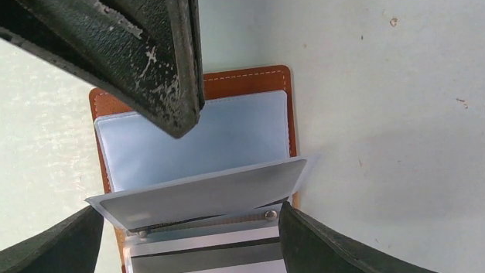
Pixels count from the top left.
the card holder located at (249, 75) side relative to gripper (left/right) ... right
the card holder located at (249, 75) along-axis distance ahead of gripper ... 6.5 cm
